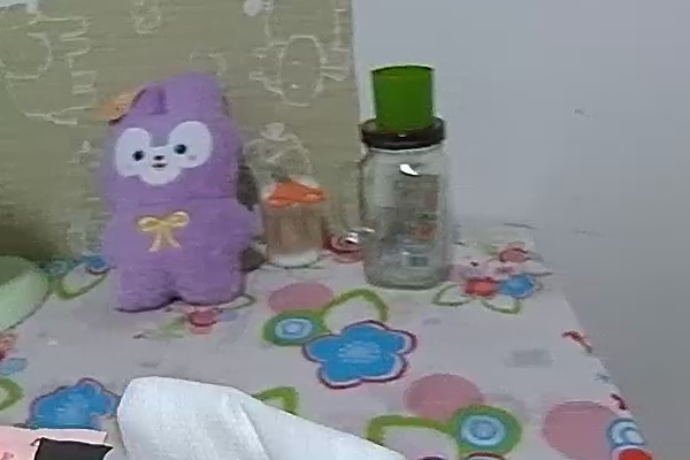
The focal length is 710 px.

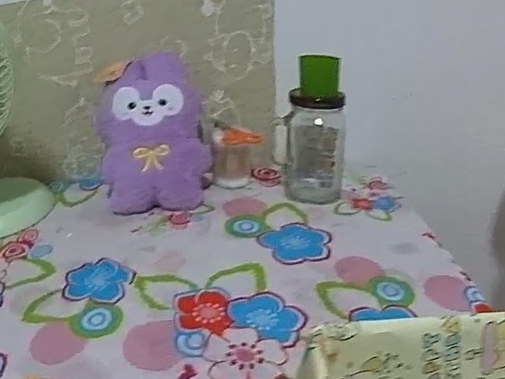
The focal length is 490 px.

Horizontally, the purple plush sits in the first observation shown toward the left.
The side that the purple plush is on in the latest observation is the left.
